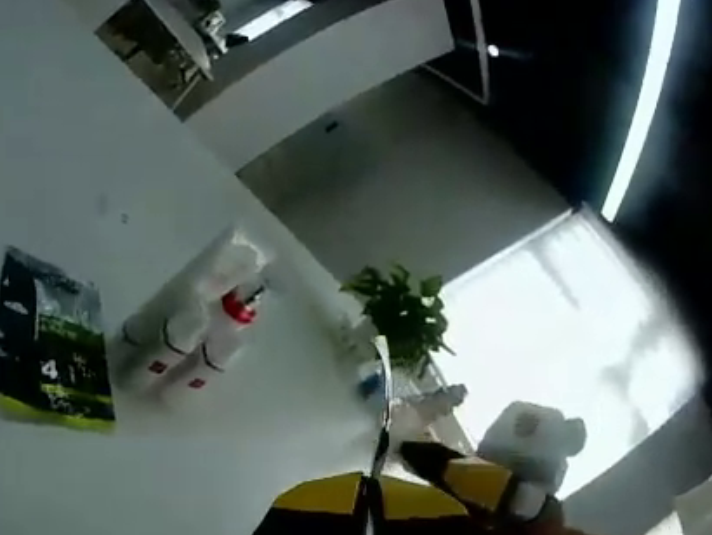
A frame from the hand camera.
- ok so the red-capped pump bottle at (226,330) and the spot at (280,82), which one is further away from the camera in this shot
- It would be the spot at (280,82).
- ok so the potted plant at (403,317) and the spot at (289,65), which one is further away from the camera in this shot
- It would be the spot at (289,65).
- ok so the spot at (639,384) and the spot at (254,377), which one is further away from the camera in this shot
- It would be the spot at (639,384).
- ok so the spot at (468,264) and the spot at (481,398), which one is further away from the camera in this shot
- It would be the spot at (468,264).
